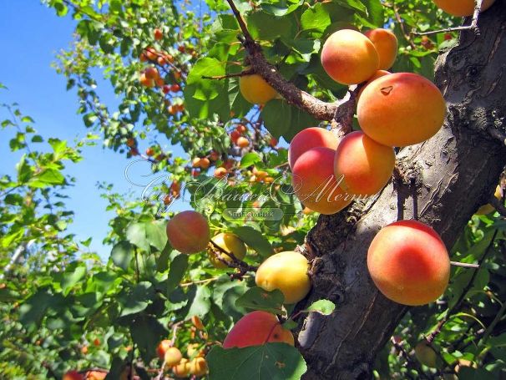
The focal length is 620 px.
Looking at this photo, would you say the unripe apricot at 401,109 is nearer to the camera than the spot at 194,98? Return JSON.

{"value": true}

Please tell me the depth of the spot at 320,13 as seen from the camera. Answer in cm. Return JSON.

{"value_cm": 46.5}

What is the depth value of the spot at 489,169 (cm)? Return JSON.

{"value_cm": 35.3}

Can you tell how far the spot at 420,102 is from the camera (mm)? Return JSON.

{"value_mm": 337}

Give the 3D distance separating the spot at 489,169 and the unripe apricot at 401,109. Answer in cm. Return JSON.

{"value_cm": 6.4}

